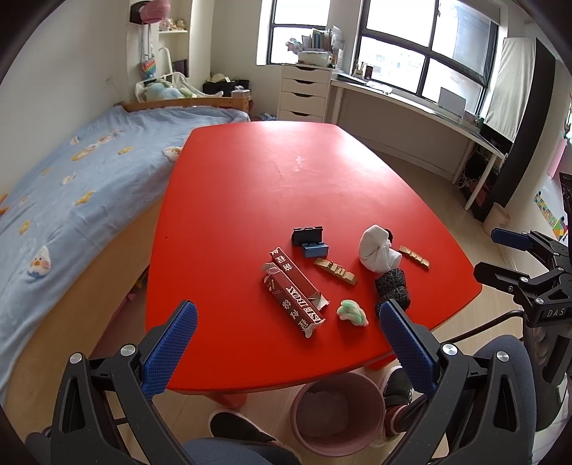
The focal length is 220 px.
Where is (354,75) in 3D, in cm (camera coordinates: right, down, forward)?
(59.1, -150.7, 150.0)

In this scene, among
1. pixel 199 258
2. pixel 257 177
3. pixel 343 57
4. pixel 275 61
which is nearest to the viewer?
pixel 199 258

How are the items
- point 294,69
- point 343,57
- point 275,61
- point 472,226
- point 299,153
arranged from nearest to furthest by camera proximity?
point 299,153
point 294,69
point 472,226
point 343,57
point 275,61

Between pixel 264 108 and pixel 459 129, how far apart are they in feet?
5.882

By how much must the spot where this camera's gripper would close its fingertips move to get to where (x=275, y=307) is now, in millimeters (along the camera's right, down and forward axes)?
(-14, 37, 104)

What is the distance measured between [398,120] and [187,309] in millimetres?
2166

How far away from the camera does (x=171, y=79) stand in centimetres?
119.8

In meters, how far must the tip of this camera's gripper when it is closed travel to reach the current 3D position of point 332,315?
0.123

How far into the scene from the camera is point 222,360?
187mm

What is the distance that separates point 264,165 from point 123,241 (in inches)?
17.23

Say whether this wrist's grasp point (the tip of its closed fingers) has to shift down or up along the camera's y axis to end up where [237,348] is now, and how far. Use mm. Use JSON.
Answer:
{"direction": "down", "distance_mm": 71}

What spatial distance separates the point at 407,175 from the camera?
5.290 ft

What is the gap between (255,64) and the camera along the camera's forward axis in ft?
5.304

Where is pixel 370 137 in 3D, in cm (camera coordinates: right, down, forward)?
(78.6, -99.7, 182.9)

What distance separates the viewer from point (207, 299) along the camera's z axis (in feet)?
0.757

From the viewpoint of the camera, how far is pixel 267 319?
22.4 cm

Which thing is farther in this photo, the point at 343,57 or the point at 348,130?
the point at 348,130

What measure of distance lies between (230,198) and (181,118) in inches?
32.78

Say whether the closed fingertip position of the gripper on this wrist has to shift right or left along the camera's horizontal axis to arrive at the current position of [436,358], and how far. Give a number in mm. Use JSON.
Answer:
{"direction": "right", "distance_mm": 56}

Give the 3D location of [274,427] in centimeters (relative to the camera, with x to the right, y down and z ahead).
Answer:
(-4.0, 52.7, 46.2)

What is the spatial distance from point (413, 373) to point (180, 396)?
0.703 m

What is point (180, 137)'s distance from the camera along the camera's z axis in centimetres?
67.3

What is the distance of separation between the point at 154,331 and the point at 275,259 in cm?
19.1

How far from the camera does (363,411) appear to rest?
1.337 feet

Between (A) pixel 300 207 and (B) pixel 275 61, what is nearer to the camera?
(A) pixel 300 207

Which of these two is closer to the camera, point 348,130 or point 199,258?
point 199,258

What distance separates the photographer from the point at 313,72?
112.4 cm
